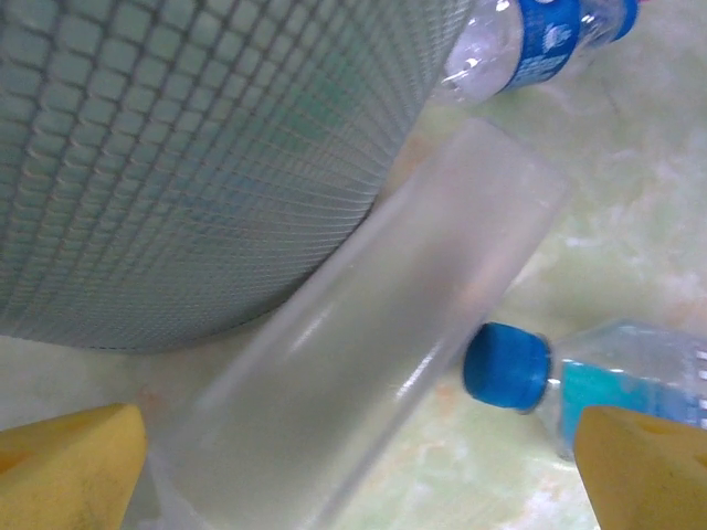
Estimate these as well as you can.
(1) What's the camera's distance to the blue-capped bottle at (630, 381)?
A: 7.7 inches
B: 11.6 inches
C: 17.4 inches
Solution: A
(2) I'd like to know the distance between the frosted bottle at (365, 364) and the point at (549, 234).
A: 5.5 inches
B: 3.1 inches
Solution: A
(3) Determine the distance from the point at (352, 414) to the blue-capped bottle at (630, 381).
A: 9.8 inches
B: 5.6 inches
Solution: B
(4) How far away from the viewer does the frosted bottle at (365, 364) sit?
A: 5.3 inches
B: 1.8 inches
C: 3.1 inches
Solution: A
(5) I want to know how far the point at (513, 148) is from the camera.
A: 6.6 inches
B: 20.1 inches
C: 11.5 inches
Solution: A
(6) Is the distance from the camera to the point at (352, 414) smaller than the distance from the camera to the point at (594, 151)?
A: No
B: Yes
Solution: B
(7) Need depth of the point at (253, 239) from the camera.
A: 6.3 inches
B: 4.3 inches
Solution: B
(8) What's the distance to the point at (440, 112) from the camera position?
A: 18.7 inches
B: 9.5 inches
Solution: B
